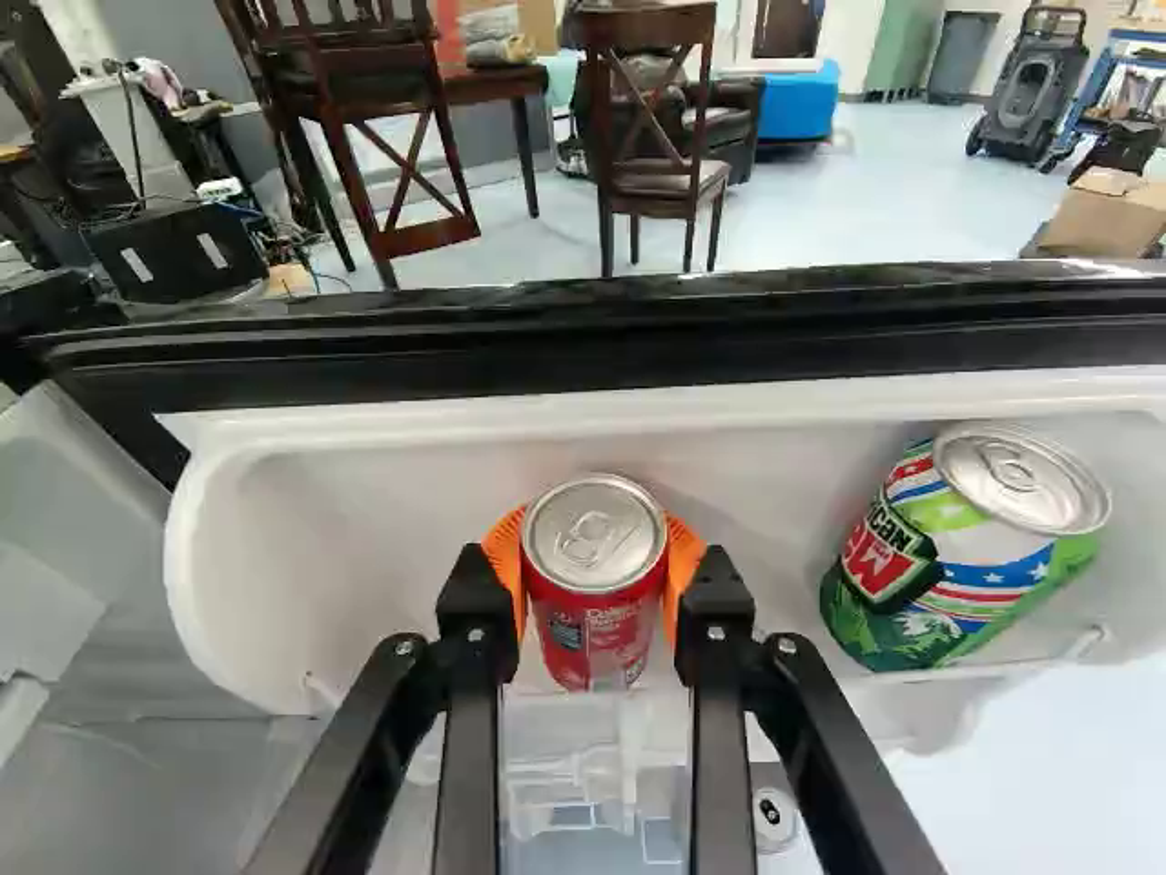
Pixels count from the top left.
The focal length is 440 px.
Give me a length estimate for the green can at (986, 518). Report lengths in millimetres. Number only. 118
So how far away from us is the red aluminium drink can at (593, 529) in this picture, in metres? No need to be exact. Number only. 0.16
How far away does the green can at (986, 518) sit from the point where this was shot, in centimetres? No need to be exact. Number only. 14
